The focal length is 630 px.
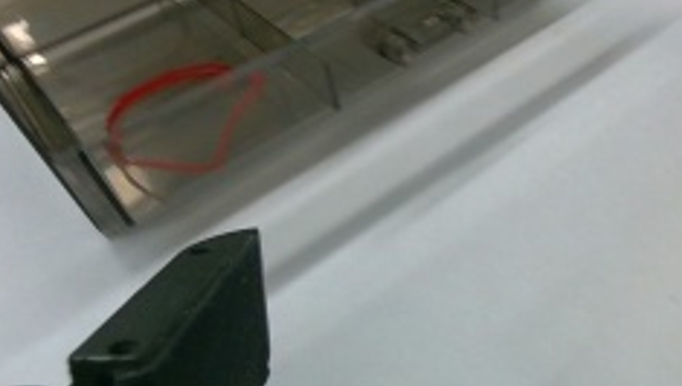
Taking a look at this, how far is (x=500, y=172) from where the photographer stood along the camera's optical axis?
236 mm

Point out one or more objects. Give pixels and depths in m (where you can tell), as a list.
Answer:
- box (265, 4): 0.247 m
- red rubber band (184, 117)

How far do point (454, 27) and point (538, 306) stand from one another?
0.315 feet

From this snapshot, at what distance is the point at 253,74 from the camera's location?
18.7cm

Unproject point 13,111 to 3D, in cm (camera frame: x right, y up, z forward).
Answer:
(-9.5, 2.4, 20.5)

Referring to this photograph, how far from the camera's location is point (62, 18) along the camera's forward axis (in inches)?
8.05

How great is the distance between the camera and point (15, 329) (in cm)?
23.0

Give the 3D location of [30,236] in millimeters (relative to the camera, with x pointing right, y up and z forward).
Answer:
(-117, -17, 261)

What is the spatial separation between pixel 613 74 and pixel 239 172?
0.165 m

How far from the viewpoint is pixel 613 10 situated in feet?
0.974

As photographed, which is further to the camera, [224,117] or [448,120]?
[448,120]

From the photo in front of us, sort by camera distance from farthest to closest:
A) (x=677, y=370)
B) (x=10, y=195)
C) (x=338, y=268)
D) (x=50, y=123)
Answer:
(x=10, y=195) → (x=338, y=268) → (x=50, y=123) → (x=677, y=370)

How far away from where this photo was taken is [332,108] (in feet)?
0.694

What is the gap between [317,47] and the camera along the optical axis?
0.195 m

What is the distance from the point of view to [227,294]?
86 mm

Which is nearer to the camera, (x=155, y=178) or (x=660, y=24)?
(x=155, y=178)

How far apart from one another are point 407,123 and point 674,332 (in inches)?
5.34
